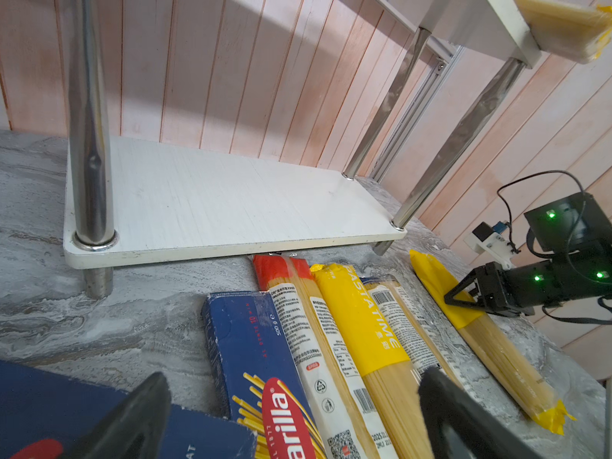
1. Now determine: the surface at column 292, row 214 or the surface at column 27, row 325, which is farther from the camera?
the surface at column 292, row 214
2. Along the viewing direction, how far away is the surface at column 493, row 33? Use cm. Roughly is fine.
31 cm
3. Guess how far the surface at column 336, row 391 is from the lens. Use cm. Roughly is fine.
24 cm
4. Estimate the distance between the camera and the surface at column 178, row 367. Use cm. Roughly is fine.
22 cm
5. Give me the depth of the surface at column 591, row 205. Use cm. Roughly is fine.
35 cm
